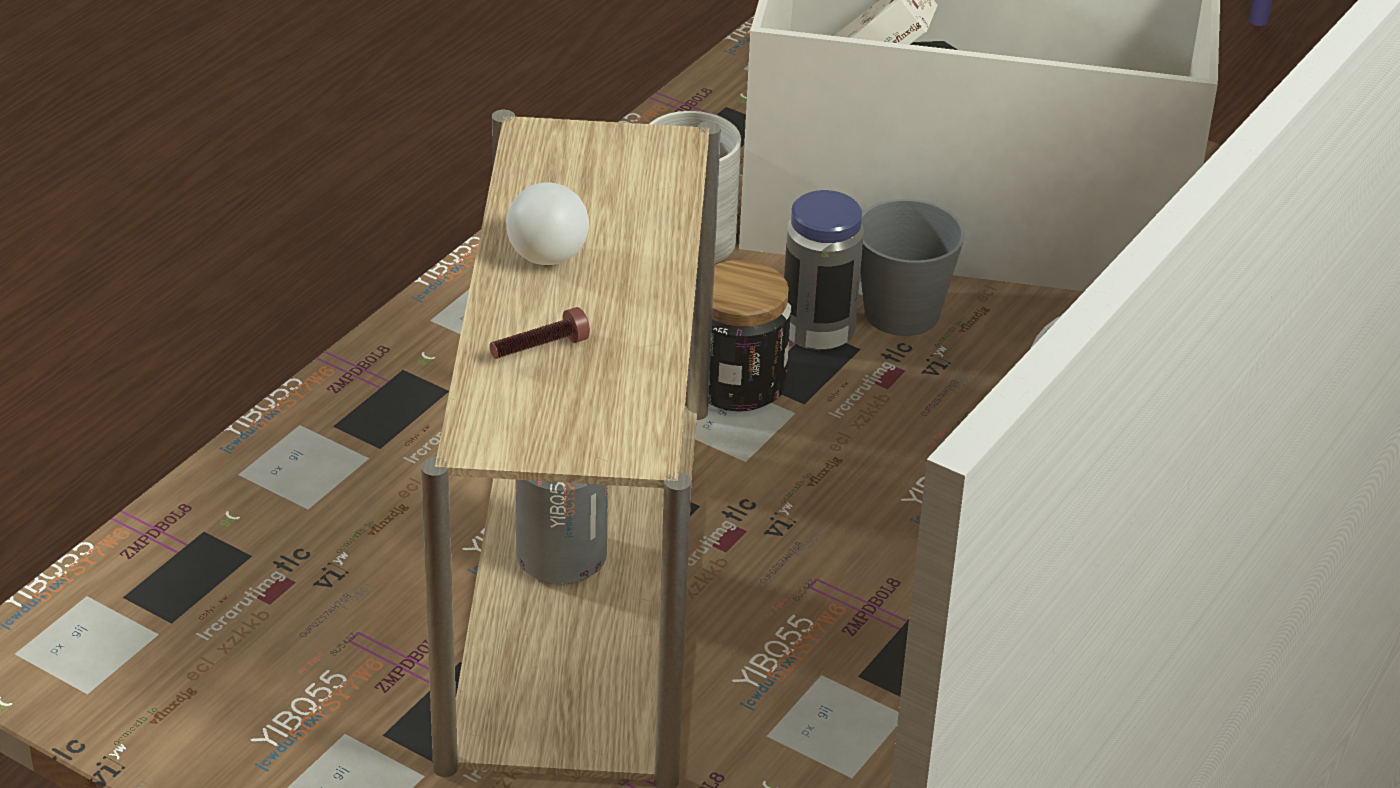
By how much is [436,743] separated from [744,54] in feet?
3.190

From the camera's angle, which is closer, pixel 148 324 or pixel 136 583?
pixel 136 583

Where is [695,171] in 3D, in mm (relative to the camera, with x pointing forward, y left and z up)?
(1997, 3, 161)

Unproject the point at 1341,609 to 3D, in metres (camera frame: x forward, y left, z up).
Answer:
(2.131, -0.497, -0.167)

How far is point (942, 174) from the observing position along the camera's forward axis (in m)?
2.309

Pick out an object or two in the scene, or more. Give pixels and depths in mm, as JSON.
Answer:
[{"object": "jar", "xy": [748, 335], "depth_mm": 2162}, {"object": "bolt", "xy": [545, 334], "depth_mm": 1817}]

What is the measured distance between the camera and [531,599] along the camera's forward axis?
6.655 ft

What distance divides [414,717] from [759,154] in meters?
0.631

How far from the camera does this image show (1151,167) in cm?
227.2

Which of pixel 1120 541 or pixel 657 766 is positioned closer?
pixel 1120 541

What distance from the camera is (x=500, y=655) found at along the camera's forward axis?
1982 mm

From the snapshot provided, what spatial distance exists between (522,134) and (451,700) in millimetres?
435

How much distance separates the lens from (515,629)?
2003 millimetres

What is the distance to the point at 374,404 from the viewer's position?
2.209 meters

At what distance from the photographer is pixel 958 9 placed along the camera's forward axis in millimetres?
2499

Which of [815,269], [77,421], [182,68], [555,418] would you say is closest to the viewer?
[555,418]

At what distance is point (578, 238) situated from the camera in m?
1.877

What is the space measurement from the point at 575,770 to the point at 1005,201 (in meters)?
0.685
